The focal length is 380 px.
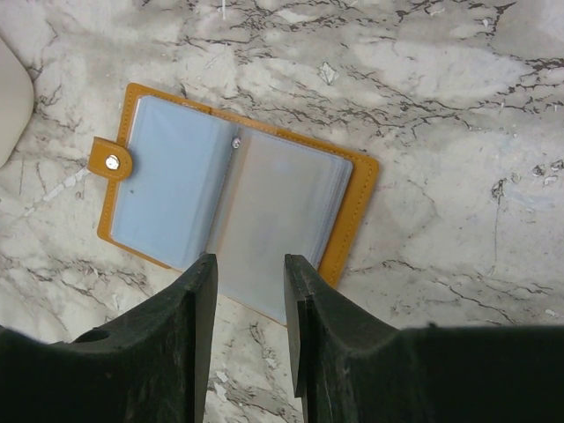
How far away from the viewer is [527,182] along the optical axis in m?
0.170

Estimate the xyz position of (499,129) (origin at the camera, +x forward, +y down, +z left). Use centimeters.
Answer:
(17.2, -3.6, -9.7)

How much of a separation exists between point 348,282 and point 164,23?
19.0 cm

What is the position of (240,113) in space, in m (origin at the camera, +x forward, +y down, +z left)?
(0.219, -0.056, 0.024)

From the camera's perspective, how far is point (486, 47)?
0.171 meters

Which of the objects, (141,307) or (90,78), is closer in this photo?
(141,307)

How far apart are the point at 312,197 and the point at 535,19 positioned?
122mm

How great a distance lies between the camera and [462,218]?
0.594 feet

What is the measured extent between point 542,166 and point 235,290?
16.5 cm

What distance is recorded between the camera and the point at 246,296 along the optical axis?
0.222 m

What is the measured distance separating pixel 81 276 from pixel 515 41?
11.86 inches

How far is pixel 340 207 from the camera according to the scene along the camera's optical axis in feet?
0.651

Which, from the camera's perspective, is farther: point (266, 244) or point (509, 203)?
point (266, 244)

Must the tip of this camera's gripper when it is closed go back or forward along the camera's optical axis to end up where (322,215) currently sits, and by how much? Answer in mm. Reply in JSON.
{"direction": "forward", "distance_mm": 48}

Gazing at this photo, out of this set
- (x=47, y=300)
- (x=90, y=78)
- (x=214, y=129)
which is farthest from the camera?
(x=47, y=300)

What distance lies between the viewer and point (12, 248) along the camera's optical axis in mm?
308

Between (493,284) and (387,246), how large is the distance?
0.050 metres

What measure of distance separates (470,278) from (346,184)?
0.240ft

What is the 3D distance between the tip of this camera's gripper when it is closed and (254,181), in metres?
0.072

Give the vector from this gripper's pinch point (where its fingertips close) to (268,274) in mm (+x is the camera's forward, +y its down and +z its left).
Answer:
(68, 16, -4)

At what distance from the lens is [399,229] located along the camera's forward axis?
0.629 feet

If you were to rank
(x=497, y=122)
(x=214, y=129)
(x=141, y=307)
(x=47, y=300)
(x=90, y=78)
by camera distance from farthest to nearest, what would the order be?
(x=47, y=300) → (x=90, y=78) → (x=214, y=129) → (x=497, y=122) → (x=141, y=307)

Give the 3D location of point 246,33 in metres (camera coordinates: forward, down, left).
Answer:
(0.213, -0.100, 0.020)

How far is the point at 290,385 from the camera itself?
222 millimetres

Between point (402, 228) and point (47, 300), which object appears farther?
point (47, 300)

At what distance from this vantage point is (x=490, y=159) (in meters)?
0.174

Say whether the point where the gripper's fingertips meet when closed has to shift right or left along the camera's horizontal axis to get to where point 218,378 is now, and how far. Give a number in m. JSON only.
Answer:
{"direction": "left", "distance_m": 0.028}
